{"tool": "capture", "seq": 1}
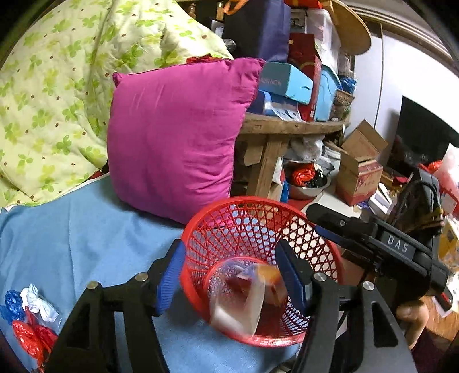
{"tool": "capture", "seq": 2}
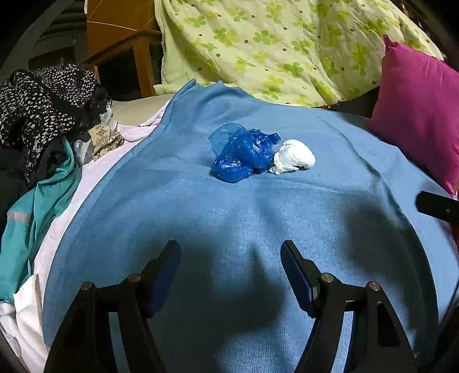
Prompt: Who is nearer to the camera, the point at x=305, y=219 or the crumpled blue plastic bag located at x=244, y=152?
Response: point at x=305, y=219

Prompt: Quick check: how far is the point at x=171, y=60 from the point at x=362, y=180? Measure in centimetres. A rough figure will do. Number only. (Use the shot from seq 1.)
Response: 152

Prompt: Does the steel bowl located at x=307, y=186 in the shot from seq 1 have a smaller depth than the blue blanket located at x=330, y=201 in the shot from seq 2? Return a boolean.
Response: False

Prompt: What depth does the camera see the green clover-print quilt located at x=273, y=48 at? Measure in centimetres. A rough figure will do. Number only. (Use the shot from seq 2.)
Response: 63

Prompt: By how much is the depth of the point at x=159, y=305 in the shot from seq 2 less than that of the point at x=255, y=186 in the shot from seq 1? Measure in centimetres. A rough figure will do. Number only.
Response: 54

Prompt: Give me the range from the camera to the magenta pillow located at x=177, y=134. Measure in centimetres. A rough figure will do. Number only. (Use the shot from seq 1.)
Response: 28

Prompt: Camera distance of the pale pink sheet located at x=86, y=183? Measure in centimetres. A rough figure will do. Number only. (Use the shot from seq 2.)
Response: 31

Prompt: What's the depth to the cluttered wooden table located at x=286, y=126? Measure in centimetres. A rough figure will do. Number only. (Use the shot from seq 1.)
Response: 50

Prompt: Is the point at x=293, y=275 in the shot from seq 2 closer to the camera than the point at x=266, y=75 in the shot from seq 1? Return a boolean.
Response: True

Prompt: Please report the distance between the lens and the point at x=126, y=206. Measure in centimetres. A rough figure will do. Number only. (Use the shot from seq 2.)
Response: 23

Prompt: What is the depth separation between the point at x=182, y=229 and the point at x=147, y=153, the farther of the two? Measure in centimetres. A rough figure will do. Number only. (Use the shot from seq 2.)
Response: 15

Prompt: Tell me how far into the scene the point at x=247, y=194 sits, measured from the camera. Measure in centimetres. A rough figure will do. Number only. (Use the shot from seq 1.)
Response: 64

